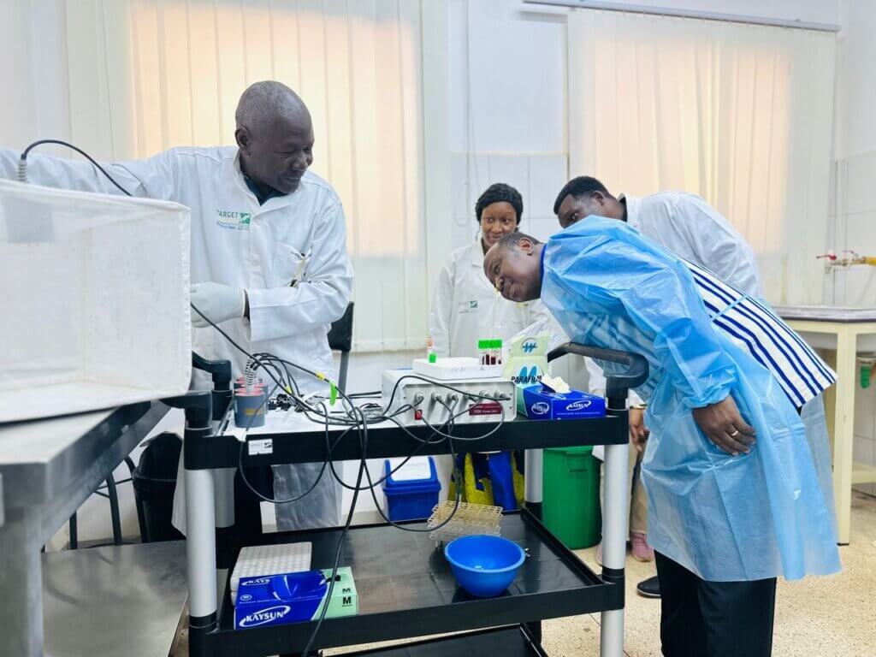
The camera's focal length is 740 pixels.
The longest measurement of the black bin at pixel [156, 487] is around 0.4 metres.
